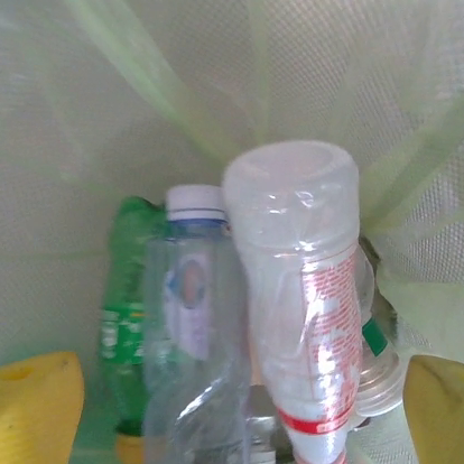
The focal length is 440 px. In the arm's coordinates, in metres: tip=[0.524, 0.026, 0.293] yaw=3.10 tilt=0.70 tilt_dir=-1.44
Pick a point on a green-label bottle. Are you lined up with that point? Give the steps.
Green-label bottle: at (122, 317)
Where the gripper would land if it went straight down: (275, 345)
Error right in the picture ~ -0.091 m
Error up in the picture ~ 0.011 m
Picture right, in the arm's axes = (cos(yaw), sin(yaw)) = (cos(3.10), sin(3.10)) = (-0.999, 0.042)
Picture up, in the arm's axes = (-sin(yaw), cos(yaw)) = (-0.042, -0.999)
Move = error right * picture right + error up * picture up = -0.091 * (-0.999, 0.042) + 0.011 * (-0.042, -0.999) = (0.090, -0.015) m
Target = tip + move = (0.524, 0.026) + (0.090, -0.015) = (0.614, 0.011) m
Length of the move = sqrt(0.090**2 + (-0.015)**2) = 0.091 m
Lined up (within 0.02 m)? 0.091 >= 0.02, so no
